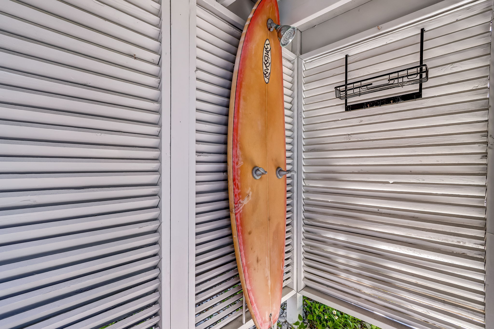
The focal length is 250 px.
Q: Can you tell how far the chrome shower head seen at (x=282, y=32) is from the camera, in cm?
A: 121 cm
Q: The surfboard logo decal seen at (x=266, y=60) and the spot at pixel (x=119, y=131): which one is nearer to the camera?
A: the spot at pixel (x=119, y=131)
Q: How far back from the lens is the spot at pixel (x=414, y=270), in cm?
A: 118 cm
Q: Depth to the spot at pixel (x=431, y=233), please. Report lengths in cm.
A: 115 cm
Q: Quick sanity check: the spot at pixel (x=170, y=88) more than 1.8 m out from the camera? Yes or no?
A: no
